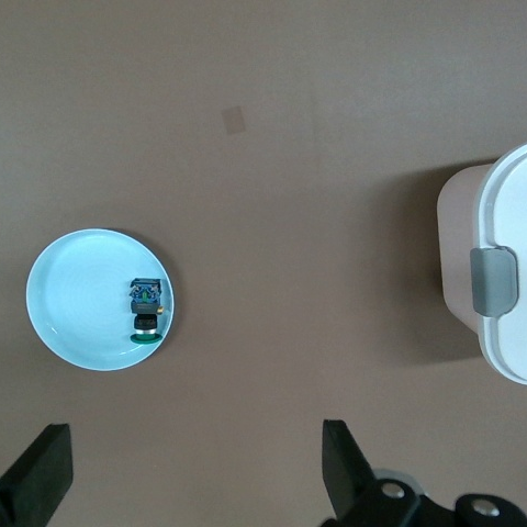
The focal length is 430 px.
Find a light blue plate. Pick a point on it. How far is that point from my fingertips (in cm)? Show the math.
Where the fingertips would meet: at (199, 429), depth ≈ 16.4 cm
Light blue plate: at (77, 295), depth ≈ 54.7 cm
Forward = object depth - fingertip depth = 54.7 - 16.4 = 38.3 cm
Right of the fingertips ≈ -18.2 cm
Down from the fingertips ≈ -2.7 cm
Straight-line distance = sqrt(forward^2 + right^2 + down^2) = sqrt(38.3^2 + (-18.2)^2 + (-2.7)^2) = 42.5 cm
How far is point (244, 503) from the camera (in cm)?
60.9
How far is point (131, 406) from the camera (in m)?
0.580
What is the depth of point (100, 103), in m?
0.502
